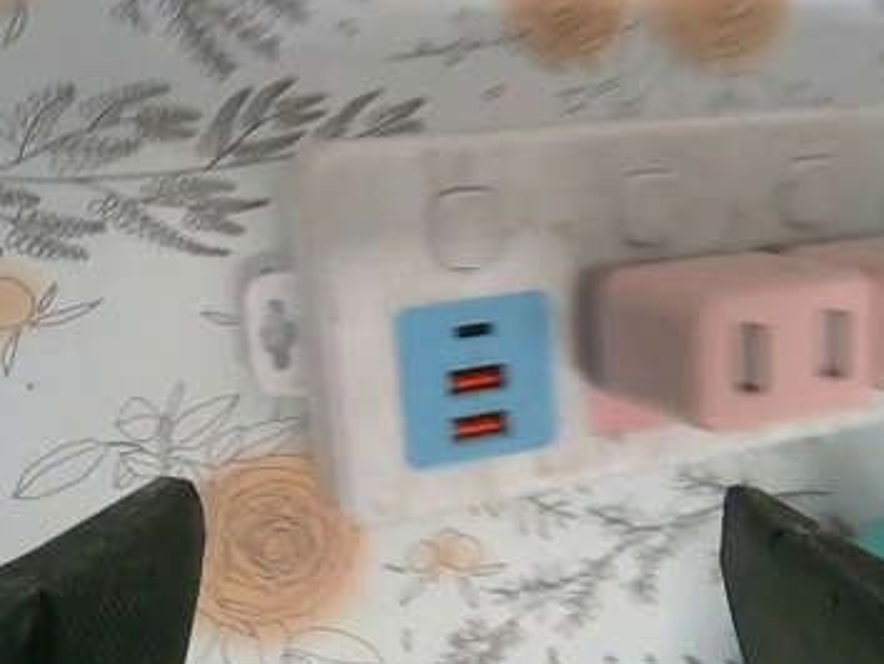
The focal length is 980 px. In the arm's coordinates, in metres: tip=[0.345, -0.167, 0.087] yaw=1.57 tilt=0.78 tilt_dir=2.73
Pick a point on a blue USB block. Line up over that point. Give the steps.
Blue USB block: pixel (473, 353)
Where the gripper would land: (368, 432)
Offset right in the image ~ 0.022 m
Offset up in the image ~ 0.015 m
Image right, in the arm's axes = (cos(yaw), sin(yaw)) = (cos(1.57), sin(1.57)) = (0.001, 1.000)
Image up, in the arm's axes = (-sin(yaw), cos(yaw)) = (-1.000, 0.001)
Move = offset right * image right + offset up * image up = 0.022 * (0.001, 1.000) + 0.015 * (-1.000, 0.001) = (-0.015, 0.022) m
Target = tip + move = (0.345, -0.167) + (-0.015, 0.022) = (0.330, -0.145) m
Distance to move = sqrt((-0.015)**2 + 0.022**2) = 0.027 m
Lined up before the move (within 0.02 m)? 0.027 >= 0.02, so no
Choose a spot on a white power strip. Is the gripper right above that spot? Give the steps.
White power strip: pixel (413, 220)
Where the gripper would land: (368, 432)
Offset right in the image ~ 0.009 m
Offset up in the image ~ 0.042 m
Image right, in the arm's axes = (cos(yaw), sin(yaw)) = (cos(1.57), sin(1.57)) = (0.001, 1.000)
Image up, in the arm's axes = (-sin(yaw), cos(yaw)) = (-1.000, 0.001)
Move = offset right * image right + offset up * image up = 0.009 * (0.001, 1.000) + 0.042 * (-1.000, 0.001) = (-0.042, 0.009) m
Target = tip + move = (0.345, -0.167) + (-0.042, 0.009) = (0.303, -0.158) m
Distance to move = sqrt((-0.042)**2 + 0.009**2) = 0.043 m
Lined up (within 0.02 m)? 0.043 >= 0.02, so no
